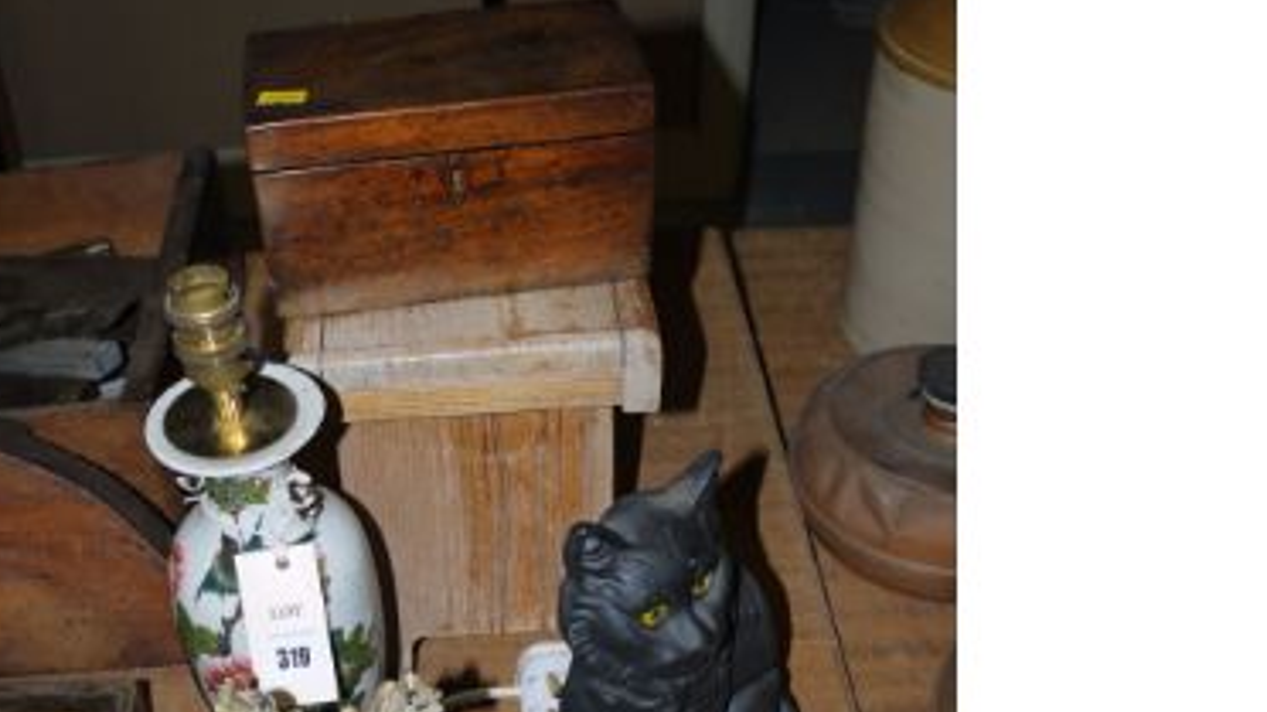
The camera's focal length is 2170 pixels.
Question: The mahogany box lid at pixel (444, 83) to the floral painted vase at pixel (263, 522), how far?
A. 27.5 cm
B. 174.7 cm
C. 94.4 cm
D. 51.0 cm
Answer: A

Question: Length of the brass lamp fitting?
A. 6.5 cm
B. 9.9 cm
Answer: B

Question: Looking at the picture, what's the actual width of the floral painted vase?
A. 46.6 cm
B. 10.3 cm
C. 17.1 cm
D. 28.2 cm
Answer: B

